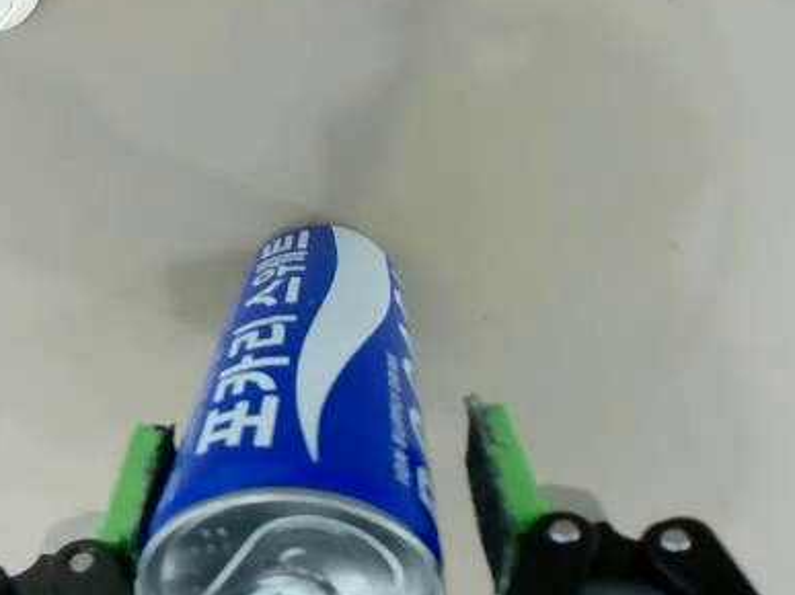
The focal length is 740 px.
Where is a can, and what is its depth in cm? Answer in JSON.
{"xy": [290, 565], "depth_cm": 10.6}
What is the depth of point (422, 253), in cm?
22.6
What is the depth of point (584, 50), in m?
0.20
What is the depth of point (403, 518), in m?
0.11
